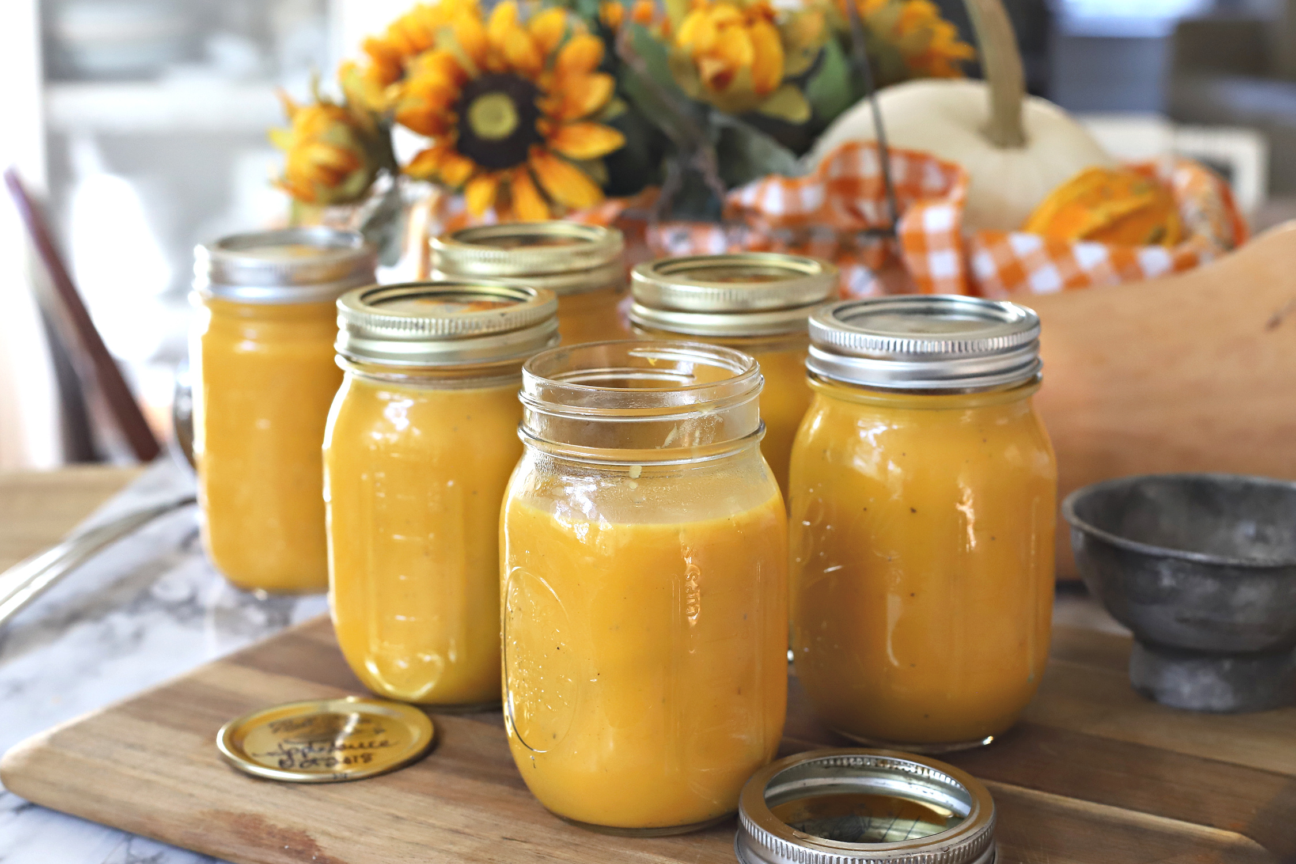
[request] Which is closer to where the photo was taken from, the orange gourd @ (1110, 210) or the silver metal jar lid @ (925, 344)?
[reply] silver metal jar lid
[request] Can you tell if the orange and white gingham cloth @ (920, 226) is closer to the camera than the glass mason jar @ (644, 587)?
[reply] No
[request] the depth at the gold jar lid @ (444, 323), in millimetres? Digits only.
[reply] 640
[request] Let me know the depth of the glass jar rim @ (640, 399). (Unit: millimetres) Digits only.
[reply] 572
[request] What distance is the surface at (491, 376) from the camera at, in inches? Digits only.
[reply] 25.8
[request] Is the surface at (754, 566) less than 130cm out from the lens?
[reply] Yes
